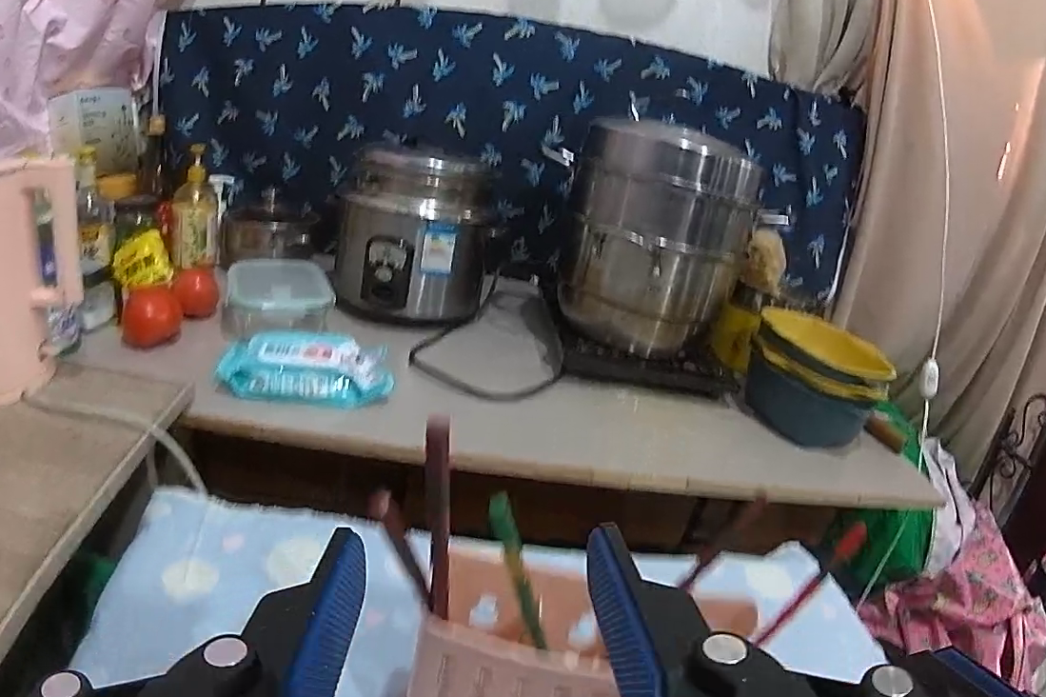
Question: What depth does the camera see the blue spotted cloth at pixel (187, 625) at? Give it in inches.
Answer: 14.2 in

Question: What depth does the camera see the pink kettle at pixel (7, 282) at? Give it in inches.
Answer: 17.2 in

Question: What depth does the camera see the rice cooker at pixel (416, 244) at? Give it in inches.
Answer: 32.0 in

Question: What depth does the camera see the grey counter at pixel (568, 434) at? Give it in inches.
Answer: 26.8 in

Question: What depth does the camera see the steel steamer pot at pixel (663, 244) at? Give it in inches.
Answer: 28.9 in

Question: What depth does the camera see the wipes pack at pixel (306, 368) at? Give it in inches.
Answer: 25.2 in

